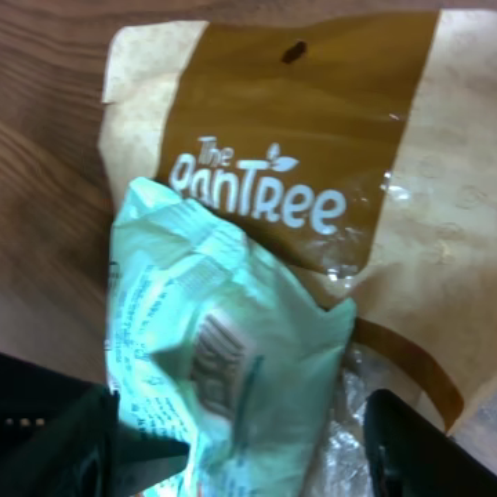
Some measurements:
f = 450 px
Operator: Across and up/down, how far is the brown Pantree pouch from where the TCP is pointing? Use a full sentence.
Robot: To line the gripper up with the brown Pantree pouch, it should move 0.036 m right and 0.050 m up.
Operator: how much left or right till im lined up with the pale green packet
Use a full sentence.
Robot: The left/right gap between the gripper fingers and the pale green packet measures 0.006 m left.
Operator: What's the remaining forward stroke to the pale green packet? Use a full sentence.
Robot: The forward distance from the fingertips along the tool axis to the pale green packet is 0.017 m.
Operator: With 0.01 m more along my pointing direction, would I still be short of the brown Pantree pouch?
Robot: Yes.
